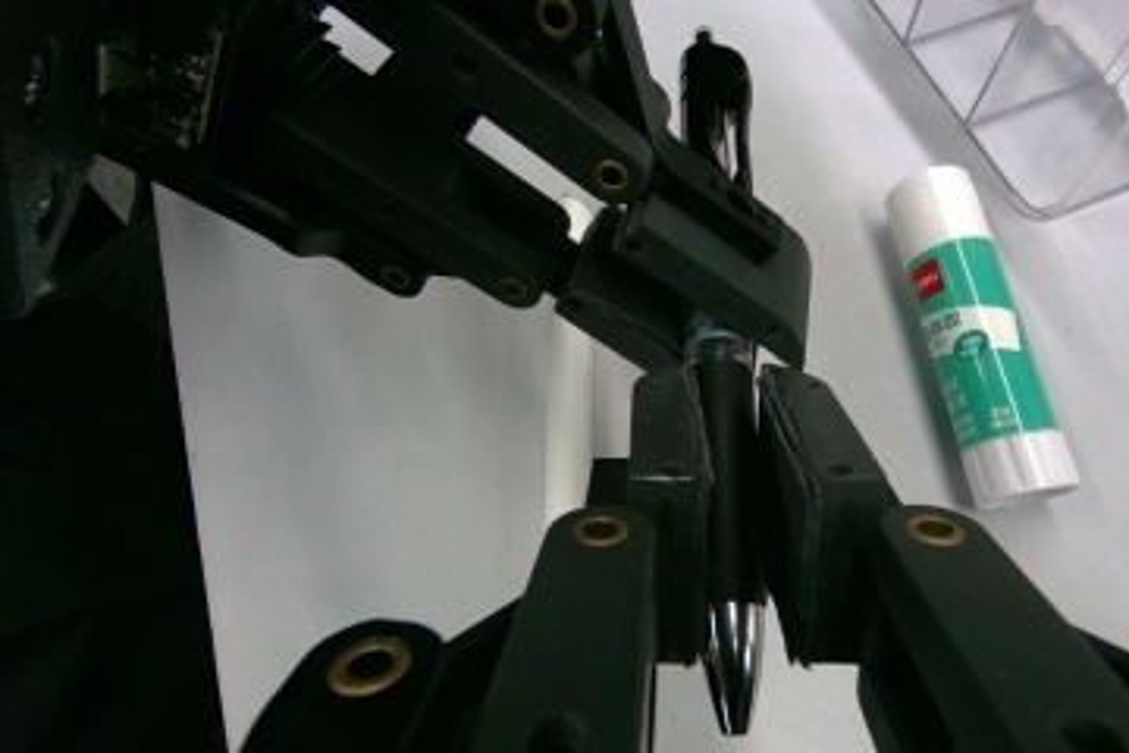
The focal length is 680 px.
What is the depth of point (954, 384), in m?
0.182
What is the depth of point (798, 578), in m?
0.076
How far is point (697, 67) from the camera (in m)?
0.137
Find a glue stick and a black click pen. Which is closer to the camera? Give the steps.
Glue stick: pixel (1017, 462), depth ≈ 16.7 cm
Black click pen: pixel (716, 86), depth ≈ 13.2 cm
Comparison: 13.2 < 16.7
Closer: black click pen
